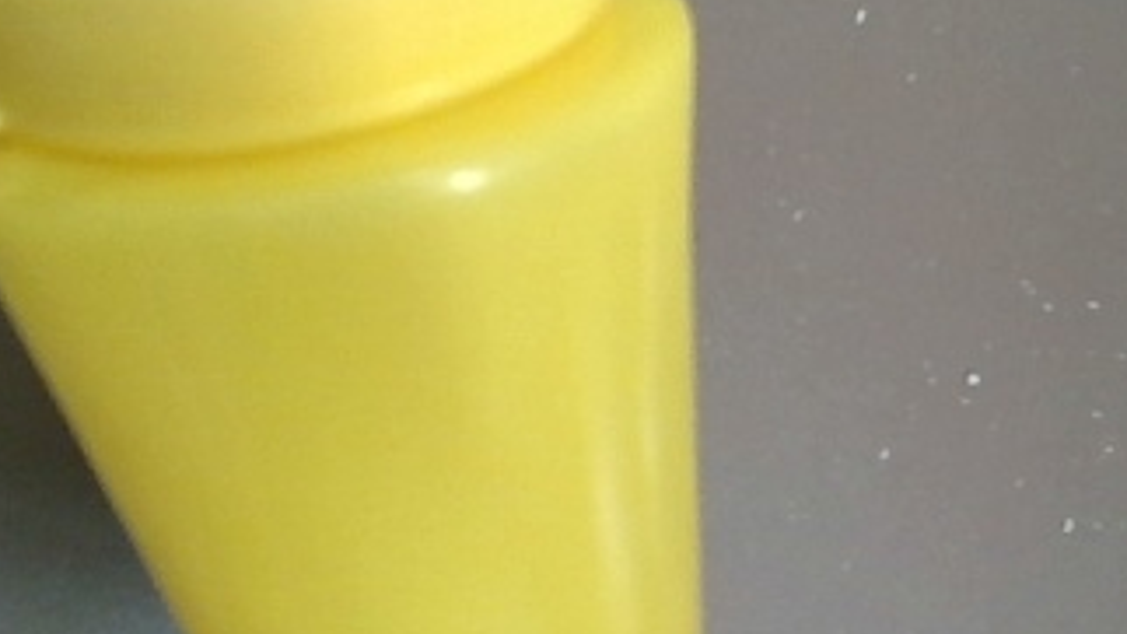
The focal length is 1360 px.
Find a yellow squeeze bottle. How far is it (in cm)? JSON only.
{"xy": [327, 201], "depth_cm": 6.3}
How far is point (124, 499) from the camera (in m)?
0.075
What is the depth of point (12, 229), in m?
0.065
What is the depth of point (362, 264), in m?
0.064
